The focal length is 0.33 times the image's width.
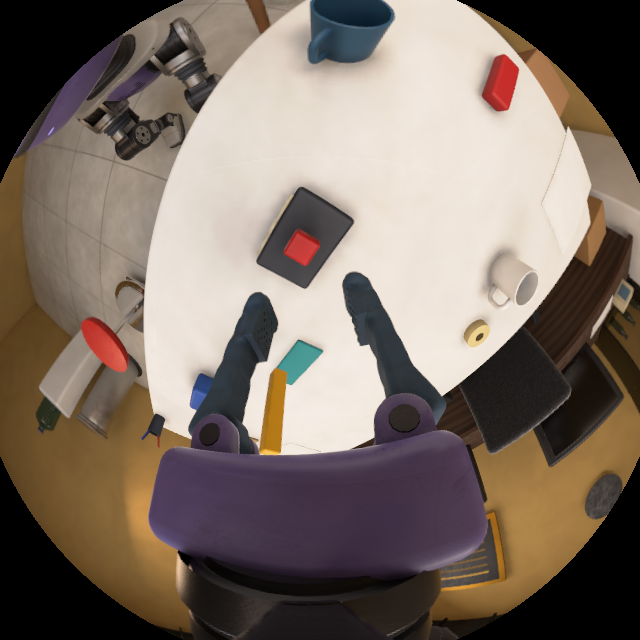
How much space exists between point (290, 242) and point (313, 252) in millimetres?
31

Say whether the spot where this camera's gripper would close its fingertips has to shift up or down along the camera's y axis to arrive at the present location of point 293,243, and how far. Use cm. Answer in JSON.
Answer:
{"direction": "up", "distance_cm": 8.0}

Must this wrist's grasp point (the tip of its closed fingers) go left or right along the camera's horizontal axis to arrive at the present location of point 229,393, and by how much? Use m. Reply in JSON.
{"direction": "left", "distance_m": 0.030}

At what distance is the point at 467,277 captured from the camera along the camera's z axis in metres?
0.329

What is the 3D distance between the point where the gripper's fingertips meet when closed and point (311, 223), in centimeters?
17.0

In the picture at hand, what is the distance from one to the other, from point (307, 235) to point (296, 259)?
33 millimetres

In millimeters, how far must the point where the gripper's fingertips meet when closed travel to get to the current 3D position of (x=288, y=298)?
221

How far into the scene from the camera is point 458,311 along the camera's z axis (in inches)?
14.86

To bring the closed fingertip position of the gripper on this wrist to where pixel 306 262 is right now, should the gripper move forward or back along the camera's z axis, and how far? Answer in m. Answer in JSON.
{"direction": "forward", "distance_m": 0.120}

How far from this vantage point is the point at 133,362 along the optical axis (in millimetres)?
1530

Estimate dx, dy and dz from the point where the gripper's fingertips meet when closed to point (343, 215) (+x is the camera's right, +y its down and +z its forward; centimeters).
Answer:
(3.9, -12.7, 11.8)

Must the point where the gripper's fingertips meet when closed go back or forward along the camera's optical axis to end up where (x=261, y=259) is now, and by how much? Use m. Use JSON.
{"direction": "forward", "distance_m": 0.151}

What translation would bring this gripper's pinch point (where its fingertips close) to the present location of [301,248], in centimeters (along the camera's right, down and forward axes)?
(-1.5, -7.5, 10.8)

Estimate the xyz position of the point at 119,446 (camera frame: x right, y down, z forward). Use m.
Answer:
(-2.111, 1.332, 1.174)

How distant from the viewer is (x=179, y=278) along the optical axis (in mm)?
314

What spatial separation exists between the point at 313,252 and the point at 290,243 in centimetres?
3.0

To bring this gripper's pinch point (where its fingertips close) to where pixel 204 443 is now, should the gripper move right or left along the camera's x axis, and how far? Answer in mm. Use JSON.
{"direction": "left", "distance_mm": 32}

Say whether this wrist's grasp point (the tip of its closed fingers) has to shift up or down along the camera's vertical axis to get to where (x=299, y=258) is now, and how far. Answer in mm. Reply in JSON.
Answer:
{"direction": "up", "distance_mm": 65}

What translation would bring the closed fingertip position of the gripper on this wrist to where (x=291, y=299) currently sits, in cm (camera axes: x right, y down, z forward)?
(-4.1, -2.3, 21.7)

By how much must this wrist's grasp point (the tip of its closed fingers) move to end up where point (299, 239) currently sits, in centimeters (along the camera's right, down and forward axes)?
(-1.7, -8.4, 10.1)
